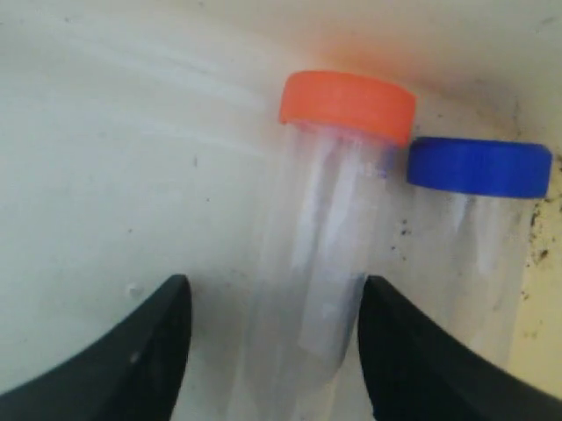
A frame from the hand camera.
**Question:** For the log: distance between the blue-capped tube at <479, 238> and the orange-capped tube at <325, 254>? Measure in cm. Return JSON.
**Answer:** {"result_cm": 4}

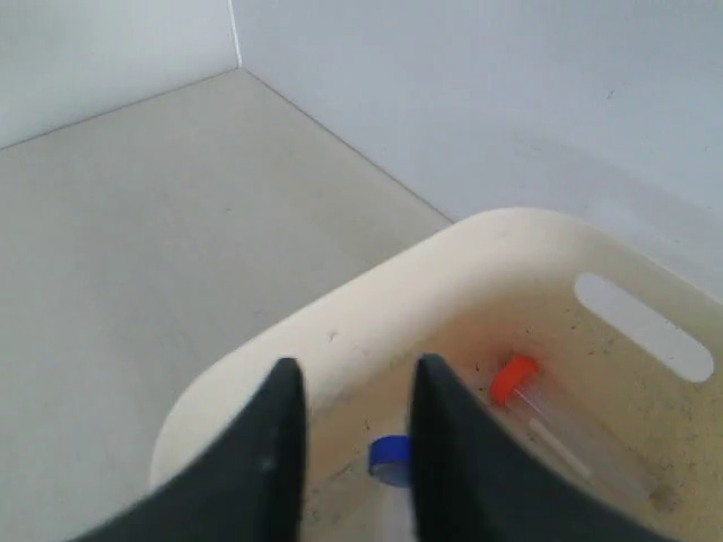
**Question:** For the log: distance between the orange-red-capped tube at <564, 429> and the spot at <116, 385>? Measure in cm. Return JSON.
**Answer:** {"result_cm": 30}

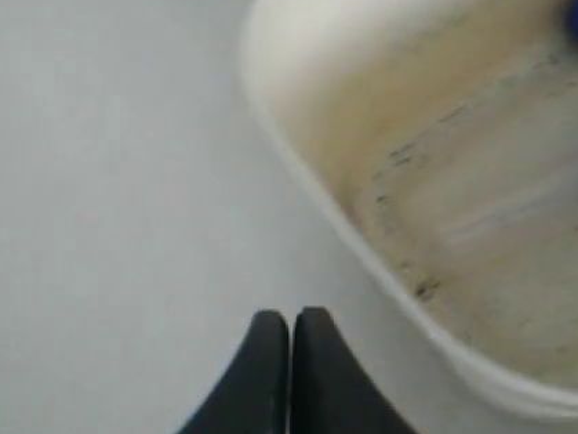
**Question:** For the log: distance between the spot at <366, 118> and the spot at <487, 278>? Measure in cm. Return JSON.
**Answer:** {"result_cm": 9}

